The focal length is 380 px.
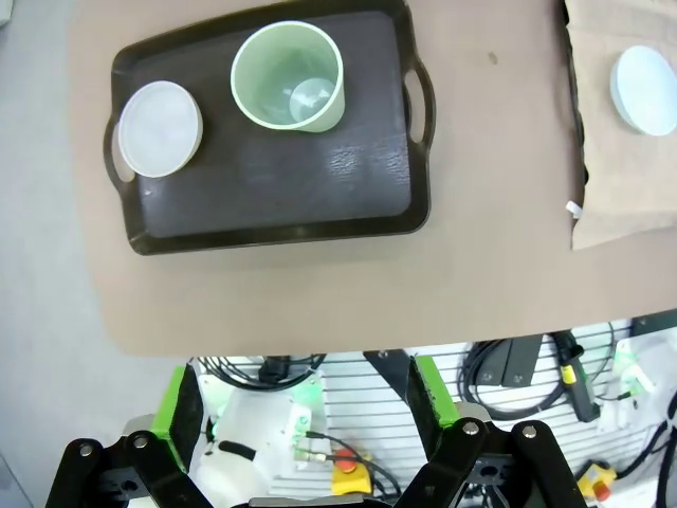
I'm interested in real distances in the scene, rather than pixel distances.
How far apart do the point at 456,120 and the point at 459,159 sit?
4.7 cm

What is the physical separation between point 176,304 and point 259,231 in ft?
0.569

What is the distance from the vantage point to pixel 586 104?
1.210 feet

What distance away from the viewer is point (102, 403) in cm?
172.3

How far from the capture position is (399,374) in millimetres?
645

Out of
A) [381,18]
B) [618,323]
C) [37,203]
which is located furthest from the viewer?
[37,203]

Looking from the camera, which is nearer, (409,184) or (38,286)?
(409,184)

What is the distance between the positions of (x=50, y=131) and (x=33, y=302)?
910 millimetres

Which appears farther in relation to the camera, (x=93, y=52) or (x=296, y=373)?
(x=296, y=373)

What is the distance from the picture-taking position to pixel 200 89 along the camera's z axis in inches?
17.10

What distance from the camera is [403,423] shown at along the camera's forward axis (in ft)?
2.247

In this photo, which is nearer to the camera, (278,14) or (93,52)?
(278,14)

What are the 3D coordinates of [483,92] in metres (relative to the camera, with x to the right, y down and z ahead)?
(0.182, -0.201, 0.400)

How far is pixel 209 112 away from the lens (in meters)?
0.441

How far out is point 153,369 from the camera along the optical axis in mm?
1614

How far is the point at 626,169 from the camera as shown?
379 mm

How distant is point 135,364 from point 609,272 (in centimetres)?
182.6

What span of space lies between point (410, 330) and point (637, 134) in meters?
0.409

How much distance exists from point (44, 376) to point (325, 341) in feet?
7.120

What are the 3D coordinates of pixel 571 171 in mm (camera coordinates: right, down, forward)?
(303, -113, 407)

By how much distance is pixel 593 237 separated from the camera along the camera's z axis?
1.385 ft

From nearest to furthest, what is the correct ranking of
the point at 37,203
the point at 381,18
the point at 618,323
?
1. the point at 381,18
2. the point at 618,323
3. the point at 37,203

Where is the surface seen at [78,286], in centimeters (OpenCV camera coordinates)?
(-119.3, 11.4, 155.2)
